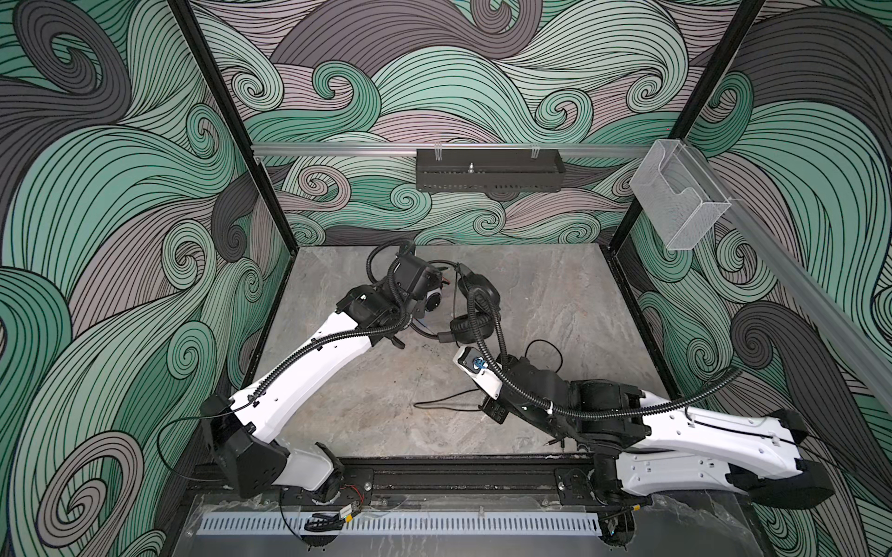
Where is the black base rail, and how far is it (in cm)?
(465, 475), 76.9 cm
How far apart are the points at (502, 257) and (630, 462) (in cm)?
73.6
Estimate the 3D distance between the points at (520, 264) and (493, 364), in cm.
83.8
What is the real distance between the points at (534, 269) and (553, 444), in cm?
57.2
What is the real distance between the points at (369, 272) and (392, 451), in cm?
45.0
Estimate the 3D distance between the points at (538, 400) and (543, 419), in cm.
6.4
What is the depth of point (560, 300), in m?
1.100
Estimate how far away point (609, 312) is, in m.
1.069
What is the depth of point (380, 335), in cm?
51.6
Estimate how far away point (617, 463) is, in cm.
64.3
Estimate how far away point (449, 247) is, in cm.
126.8
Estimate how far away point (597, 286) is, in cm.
114.7
